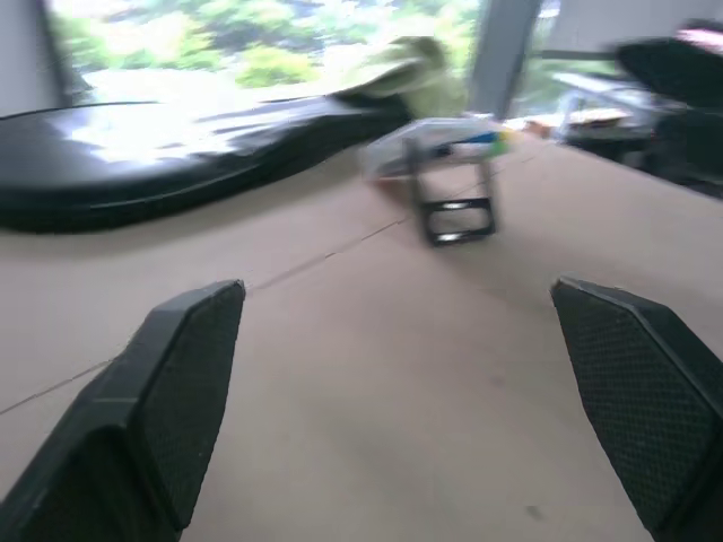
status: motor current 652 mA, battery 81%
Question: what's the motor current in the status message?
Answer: the motor current is 652 mA.

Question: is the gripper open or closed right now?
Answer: it's open

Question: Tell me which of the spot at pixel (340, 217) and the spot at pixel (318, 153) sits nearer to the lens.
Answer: The spot at pixel (340, 217).

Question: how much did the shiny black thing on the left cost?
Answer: i can't tell its price from a photo.

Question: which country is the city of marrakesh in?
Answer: morocco

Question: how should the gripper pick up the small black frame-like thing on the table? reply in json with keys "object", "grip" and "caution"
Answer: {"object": "small black frame-like thing", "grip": "close gently on its two upright sides", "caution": "avoid catching the clear plastic item right behind it"}

